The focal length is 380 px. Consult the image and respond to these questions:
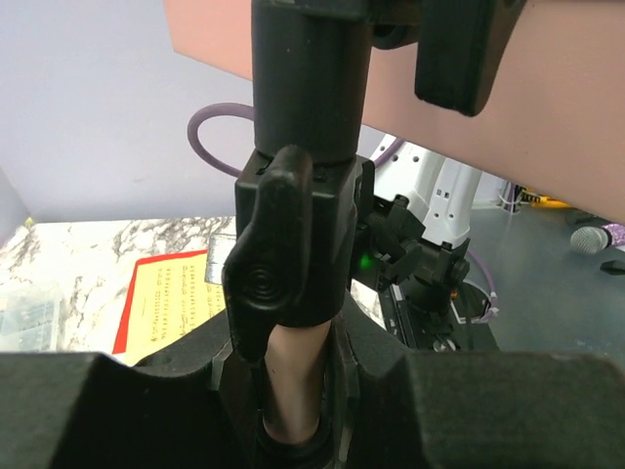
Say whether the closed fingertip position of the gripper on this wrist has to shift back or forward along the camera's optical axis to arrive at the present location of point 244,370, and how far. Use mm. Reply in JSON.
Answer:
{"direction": "back", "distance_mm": 58}

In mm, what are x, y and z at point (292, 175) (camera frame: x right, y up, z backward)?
(-4, 11, -65)

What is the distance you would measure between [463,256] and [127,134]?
0.65 meters

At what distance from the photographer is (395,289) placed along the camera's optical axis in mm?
630

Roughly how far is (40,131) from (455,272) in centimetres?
78.5

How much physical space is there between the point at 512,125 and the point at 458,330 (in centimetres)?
51.9

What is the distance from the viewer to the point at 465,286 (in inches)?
25.08

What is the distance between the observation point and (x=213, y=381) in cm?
6.6

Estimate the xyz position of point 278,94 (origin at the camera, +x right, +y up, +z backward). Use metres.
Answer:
(-0.007, 0.029, -0.075)

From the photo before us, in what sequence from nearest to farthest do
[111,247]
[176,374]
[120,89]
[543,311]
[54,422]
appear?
[54,422]
[176,374]
[543,311]
[120,89]
[111,247]

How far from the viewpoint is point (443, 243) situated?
19.16 inches

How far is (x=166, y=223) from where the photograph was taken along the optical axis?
798mm

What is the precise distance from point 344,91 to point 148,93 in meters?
0.73

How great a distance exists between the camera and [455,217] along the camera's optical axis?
468 millimetres

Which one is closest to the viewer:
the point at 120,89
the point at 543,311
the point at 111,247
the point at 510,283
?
the point at 543,311

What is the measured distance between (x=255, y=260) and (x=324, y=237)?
17 millimetres

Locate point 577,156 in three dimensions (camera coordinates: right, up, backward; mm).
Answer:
(62, 19, -89)

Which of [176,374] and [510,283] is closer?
[176,374]

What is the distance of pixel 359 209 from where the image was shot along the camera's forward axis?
280 millimetres

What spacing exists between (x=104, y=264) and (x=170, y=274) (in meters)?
0.13

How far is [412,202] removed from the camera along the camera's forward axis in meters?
0.33

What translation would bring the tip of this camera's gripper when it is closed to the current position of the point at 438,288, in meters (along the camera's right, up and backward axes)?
(0.182, -0.051, -0.395)

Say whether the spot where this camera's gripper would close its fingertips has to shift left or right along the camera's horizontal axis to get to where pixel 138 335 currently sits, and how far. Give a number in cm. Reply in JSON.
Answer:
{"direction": "left", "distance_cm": 25.8}

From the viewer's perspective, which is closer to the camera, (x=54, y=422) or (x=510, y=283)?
(x=54, y=422)

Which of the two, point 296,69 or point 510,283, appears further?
point 510,283

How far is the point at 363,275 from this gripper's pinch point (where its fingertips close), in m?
0.18

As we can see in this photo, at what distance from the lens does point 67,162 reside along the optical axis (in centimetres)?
76.4
